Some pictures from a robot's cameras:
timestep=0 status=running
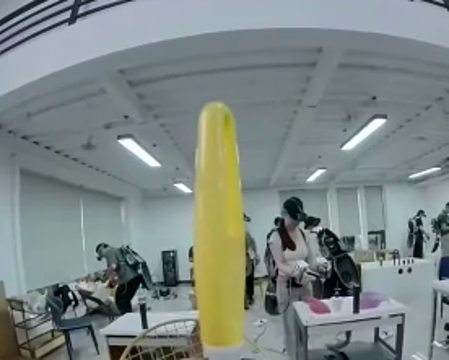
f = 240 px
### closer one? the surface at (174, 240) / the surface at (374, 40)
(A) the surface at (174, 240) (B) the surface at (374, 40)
B

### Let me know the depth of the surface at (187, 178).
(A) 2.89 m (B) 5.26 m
B

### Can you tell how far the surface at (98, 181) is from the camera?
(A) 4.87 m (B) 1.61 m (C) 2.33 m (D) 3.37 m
A

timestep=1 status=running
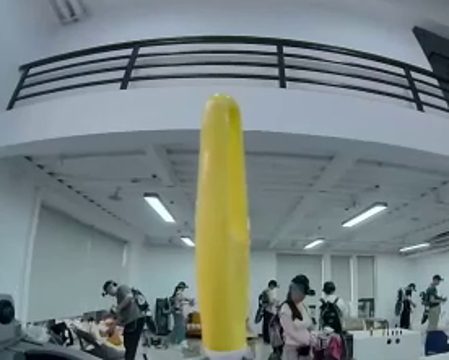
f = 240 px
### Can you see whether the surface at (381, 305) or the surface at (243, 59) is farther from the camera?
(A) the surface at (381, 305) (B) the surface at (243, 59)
A

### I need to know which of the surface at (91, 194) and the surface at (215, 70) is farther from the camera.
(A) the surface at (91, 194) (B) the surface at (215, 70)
A

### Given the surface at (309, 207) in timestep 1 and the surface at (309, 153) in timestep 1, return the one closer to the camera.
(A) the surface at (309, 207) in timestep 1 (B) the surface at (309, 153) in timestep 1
B

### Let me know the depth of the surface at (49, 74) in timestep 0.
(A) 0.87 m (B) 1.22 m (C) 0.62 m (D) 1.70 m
D

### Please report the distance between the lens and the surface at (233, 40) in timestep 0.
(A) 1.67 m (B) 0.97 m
A

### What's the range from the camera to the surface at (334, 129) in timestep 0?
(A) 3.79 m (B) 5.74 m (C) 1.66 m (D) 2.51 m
A

